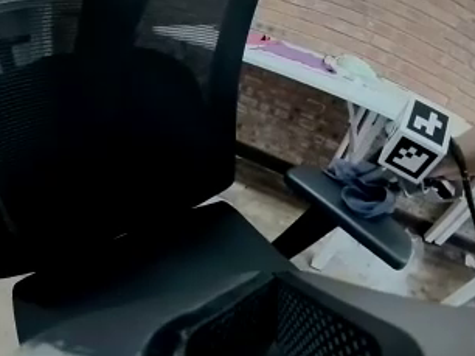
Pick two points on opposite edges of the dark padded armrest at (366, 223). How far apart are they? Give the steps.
Real span ≈ 23.4 cm
Endpoints: (294, 168), (409, 256)
Span in the image = √((409 − 294)² + (256 − 168)²) = 145 px
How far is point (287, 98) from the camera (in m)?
1.233
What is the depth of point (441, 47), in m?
0.885
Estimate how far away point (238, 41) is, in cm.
36.0
